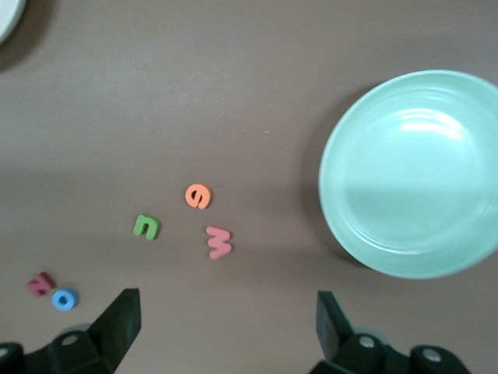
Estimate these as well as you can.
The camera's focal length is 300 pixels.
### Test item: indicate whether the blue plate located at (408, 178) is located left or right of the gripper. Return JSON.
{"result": "right"}

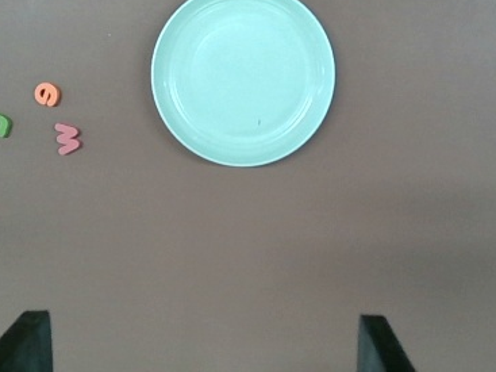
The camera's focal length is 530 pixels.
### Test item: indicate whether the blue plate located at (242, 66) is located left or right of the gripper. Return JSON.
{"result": "right"}

